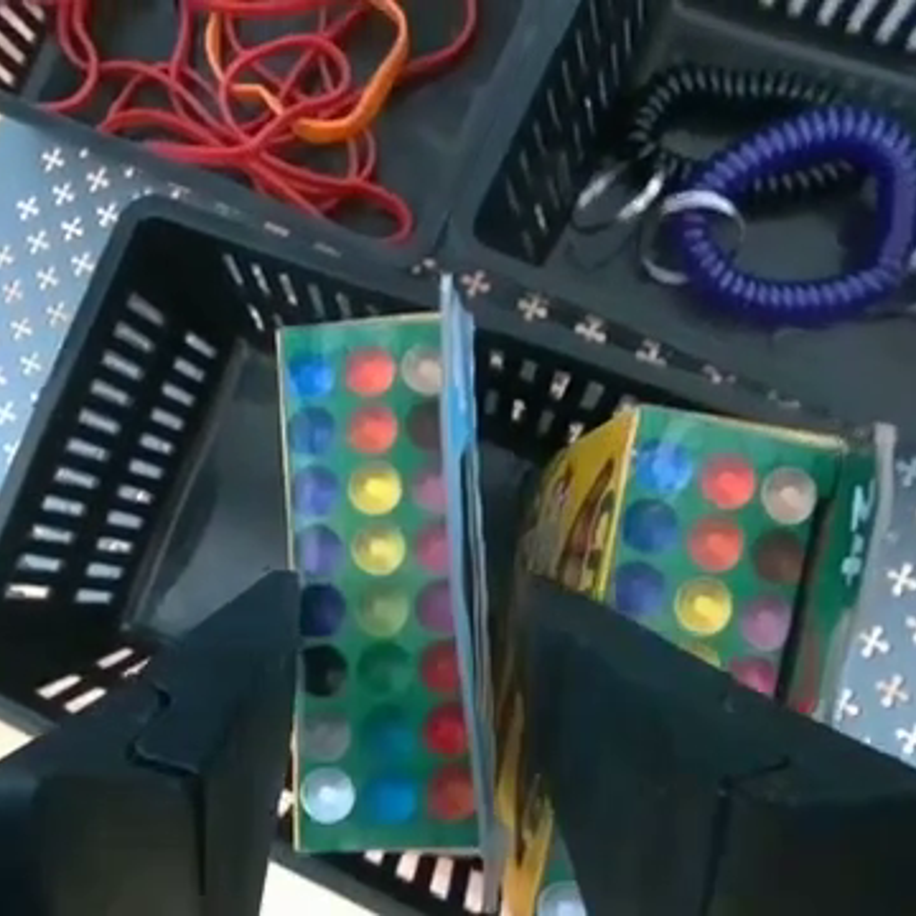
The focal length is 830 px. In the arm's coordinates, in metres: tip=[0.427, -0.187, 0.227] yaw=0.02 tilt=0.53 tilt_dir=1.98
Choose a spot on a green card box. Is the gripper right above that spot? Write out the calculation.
Green card box: at (370, 550)
Where the gripper would land: (424, 604)
Offset right in the image ≈ -0.007 m
Offset up in the image ≈ 0.007 m
Image right, in the arm's axes = (cos(yaw), sin(yaw)) = (cos(0.02), sin(0.02)) = (1.000, 0.020)
Image up, in the arm's axes = (-sin(yaw), cos(yaw)) = (-0.020, 1.000)
Move = offset right × image right + offset up × image up = -0.007 × (1.000, 0.020) + 0.007 × (-0.020, 1.000) = (-0.007, 0.007) m
New position = tip + move = (0.427, -0.187) + (-0.007, 0.007) = (0.420, -0.180) m
Length of the move = √((-0.007)² + 0.007²) = 0.010 m
Lined up (within 0.02 m)? 0.010 < 0.02, so yes
